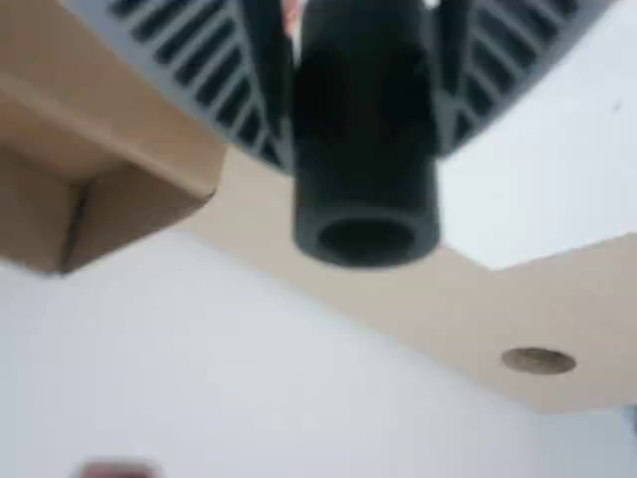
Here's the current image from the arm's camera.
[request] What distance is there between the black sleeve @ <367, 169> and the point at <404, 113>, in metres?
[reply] 0.020 m
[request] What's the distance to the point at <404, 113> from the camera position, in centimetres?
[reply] 12.1 cm
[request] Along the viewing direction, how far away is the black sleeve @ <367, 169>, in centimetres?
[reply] 11.5 cm
